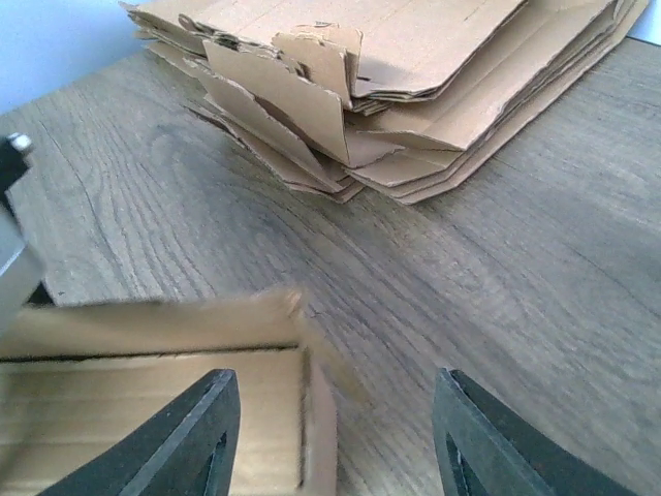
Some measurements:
Operator: How far away does the surface at (514, 80) sit from the point where this was shot? Measure in mm.
Robot: 336
Operator: How far does the camera sit from the surface at (480, 303)? Measure in mm.
Robot: 257
Operator: How far does the surface at (116, 75) lie from the point of view of this shot? Measure in mm.
Robot: 534
